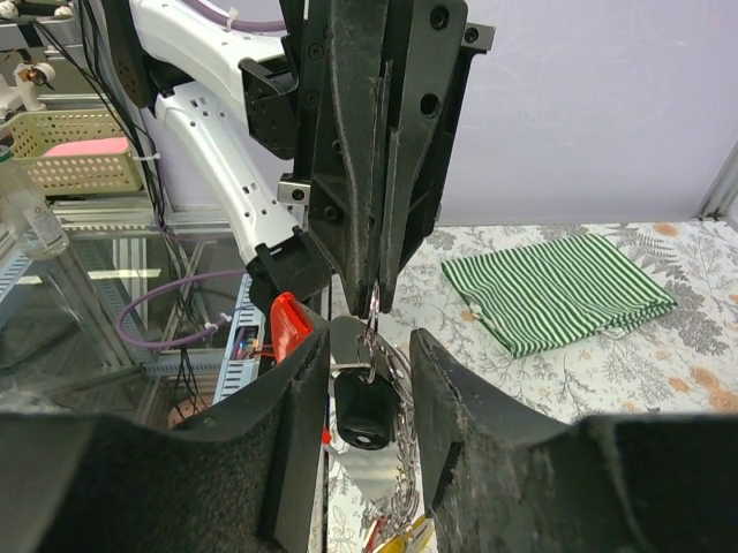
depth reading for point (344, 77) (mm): 159
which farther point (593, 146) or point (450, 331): point (593, 146)
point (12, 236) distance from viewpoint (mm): 738
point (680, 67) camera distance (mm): 683
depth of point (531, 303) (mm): 625
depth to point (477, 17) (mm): 628
